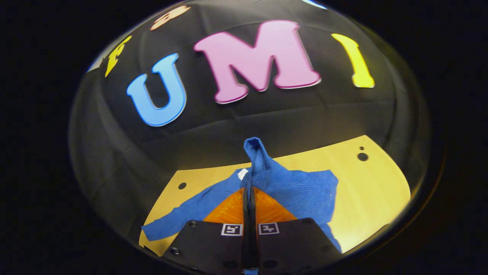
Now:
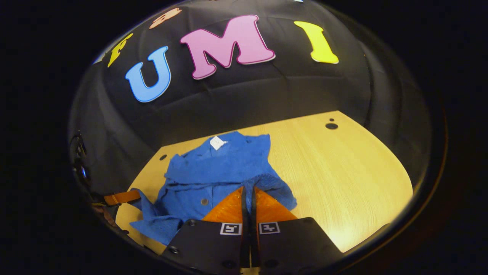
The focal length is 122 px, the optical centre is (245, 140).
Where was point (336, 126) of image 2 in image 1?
[365, 155]
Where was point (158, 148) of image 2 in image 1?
[175, 174]
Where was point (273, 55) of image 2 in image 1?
[319, 80]
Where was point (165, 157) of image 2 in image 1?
[185, 186]
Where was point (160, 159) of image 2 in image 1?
[179, 187]
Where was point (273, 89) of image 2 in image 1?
[311, 118]
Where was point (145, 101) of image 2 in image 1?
[155, 125]
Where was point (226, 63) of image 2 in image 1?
[261, 85]
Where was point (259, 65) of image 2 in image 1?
[300, 91]
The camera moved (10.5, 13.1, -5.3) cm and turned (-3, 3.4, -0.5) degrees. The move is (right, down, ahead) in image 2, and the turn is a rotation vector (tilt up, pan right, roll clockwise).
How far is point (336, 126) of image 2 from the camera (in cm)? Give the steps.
Match in image 1: (365, 155)
Lens distortion: too large to triangulate
Depth by eye ≈ 39.6 cm
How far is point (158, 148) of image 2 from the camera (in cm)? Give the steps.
Match in image 1: (175, 174)
Lens distortion: too large to triangulate
Depth by eye ≈ 71.8 cm
